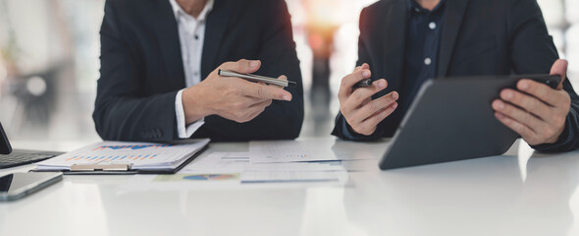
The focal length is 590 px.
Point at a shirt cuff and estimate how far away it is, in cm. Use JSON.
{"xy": [182, 119], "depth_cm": 107.6}
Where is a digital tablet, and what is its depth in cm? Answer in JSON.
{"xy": [454, 122], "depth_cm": 79.4}
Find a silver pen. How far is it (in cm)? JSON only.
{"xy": [256, 78], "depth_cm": 96.4}
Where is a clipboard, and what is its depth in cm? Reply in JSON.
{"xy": [122, 168], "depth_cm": 86.3}
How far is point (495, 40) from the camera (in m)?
1.29
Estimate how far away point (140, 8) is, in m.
1.31
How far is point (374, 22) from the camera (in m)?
1.36
